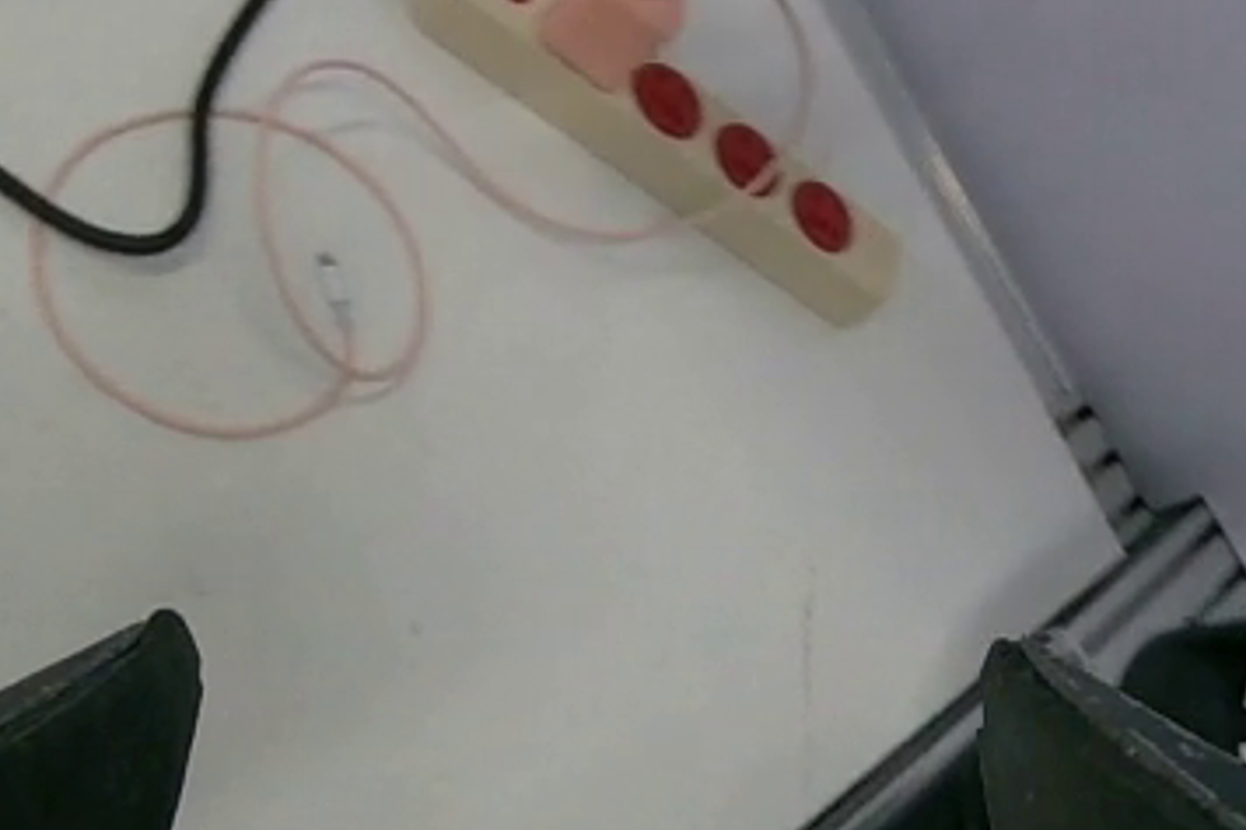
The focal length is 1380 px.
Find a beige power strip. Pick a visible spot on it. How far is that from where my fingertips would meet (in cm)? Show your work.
Where the fingertips would meet: pixel (584, 662), depth ≈ 14.9 cm
Beige power strip: pixel (663, 131), depth ≈ 58.1 cm
Ahead = object depth − fingertip depth = 58.1 − 14.9 = 43.2 cm
Right of the fingertips ≈ 1.6 cm
Down from the fingertips ≈ -17.4 cm
Total distance = √(ahead² + right² + down²) = √(43.2² + 1.6² + (-17.4)²) = 46.6 cm
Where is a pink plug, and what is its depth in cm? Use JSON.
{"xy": [610, 26], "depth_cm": 53.9}
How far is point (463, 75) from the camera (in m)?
0.57
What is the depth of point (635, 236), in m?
0.59
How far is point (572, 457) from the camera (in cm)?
53.1
